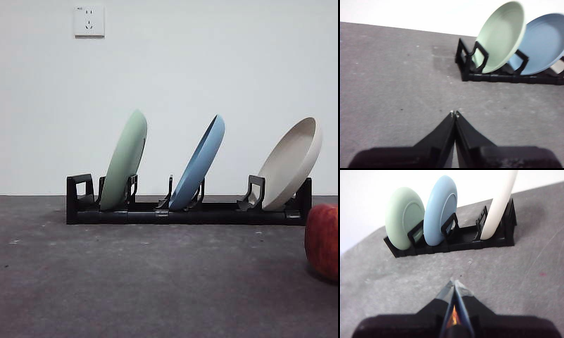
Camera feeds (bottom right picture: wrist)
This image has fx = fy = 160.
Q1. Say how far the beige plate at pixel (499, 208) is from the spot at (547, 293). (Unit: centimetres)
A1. 17.4 centimetres

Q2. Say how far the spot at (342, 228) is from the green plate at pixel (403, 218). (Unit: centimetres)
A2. 90.0 centimetres

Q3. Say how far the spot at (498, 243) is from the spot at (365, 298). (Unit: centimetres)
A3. 37.2 centimetres

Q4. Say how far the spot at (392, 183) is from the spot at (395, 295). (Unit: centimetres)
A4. 69.6 centimetres

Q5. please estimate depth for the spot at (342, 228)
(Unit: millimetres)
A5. 1086 millimetres

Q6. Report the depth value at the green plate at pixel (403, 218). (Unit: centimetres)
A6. 44.5 centimetres

